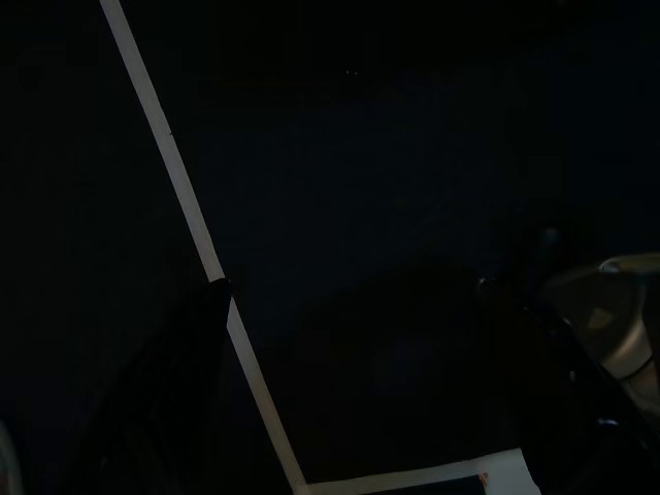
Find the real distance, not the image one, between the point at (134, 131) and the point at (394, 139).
43.5 cm
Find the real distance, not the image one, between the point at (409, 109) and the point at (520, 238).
27.2 cm
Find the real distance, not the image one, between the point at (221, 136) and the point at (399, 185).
30.3 cm
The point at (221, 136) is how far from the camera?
68.6 cm
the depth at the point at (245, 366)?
74.9 cm
